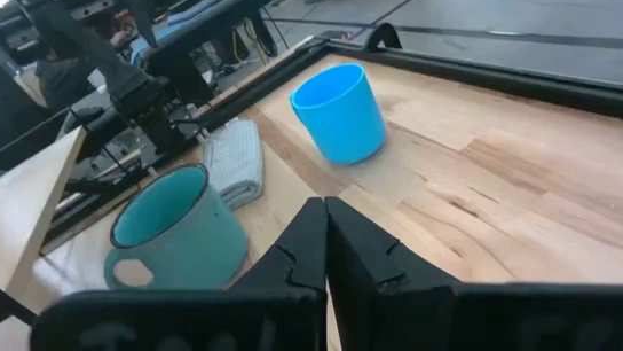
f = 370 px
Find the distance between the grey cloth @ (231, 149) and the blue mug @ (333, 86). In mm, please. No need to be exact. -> 195mm
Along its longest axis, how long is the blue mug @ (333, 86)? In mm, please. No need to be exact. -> 115mm
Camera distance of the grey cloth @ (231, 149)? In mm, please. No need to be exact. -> 562mm
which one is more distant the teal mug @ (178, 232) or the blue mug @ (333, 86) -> the blue mug
